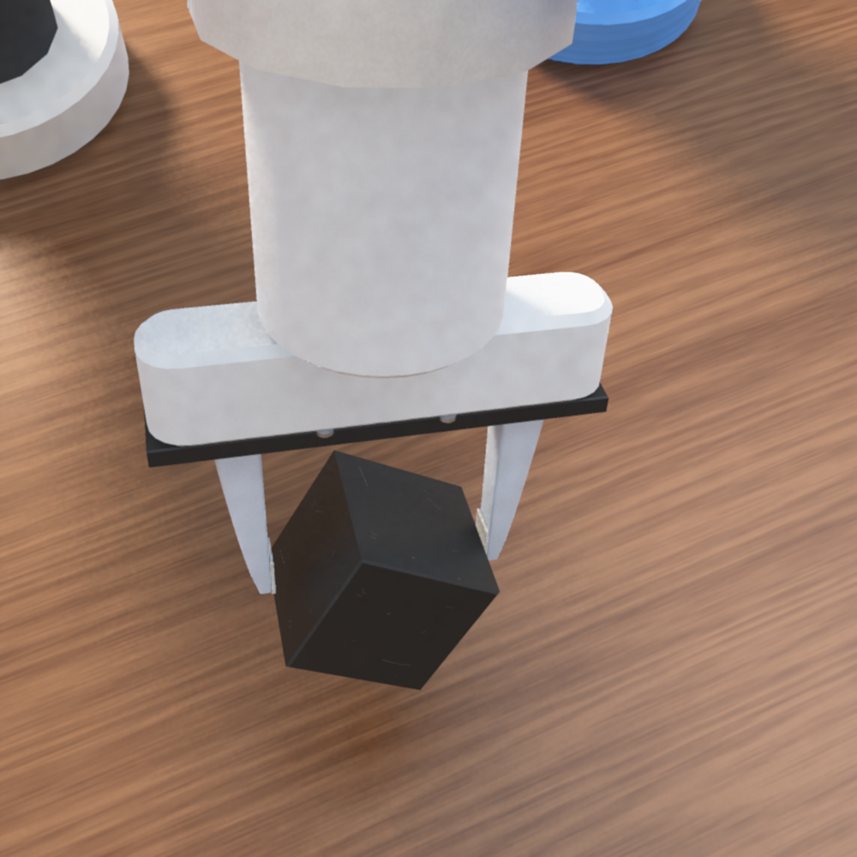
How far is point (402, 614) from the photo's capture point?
33.0 cm

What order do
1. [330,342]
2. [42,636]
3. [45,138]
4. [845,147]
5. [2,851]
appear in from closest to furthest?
[330,342], [2,851], [42,636], [45,138], [845,147]

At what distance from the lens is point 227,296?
52.6 centimetres

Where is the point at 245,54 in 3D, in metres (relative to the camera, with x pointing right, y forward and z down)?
(-0.035, 0.210, -0.071)

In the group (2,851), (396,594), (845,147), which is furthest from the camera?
(845,147)

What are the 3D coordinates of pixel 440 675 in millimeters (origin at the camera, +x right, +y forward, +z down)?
(5, 441, 99)

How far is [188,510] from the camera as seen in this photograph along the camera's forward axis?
47.2 centimetres

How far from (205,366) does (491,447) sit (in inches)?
3.79

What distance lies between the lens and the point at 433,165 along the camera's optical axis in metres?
0.228

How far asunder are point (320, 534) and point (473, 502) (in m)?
0.150

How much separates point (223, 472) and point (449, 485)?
0.299 feet

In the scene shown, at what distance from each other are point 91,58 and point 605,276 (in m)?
0.278

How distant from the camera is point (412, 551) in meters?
0.327

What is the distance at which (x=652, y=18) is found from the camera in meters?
0.587

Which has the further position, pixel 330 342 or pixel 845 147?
pixel 845 147

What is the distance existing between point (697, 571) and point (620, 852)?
0.395 feet

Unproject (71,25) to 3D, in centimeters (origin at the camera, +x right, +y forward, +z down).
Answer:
(-18.2, 56.1, -20.5)

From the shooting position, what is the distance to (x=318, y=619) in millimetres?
324

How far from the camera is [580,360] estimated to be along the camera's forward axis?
11.70 inches

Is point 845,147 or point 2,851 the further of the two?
point 845,147

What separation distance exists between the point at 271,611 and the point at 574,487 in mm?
142

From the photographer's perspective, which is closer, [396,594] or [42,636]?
[396,594]

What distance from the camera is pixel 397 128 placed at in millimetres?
221
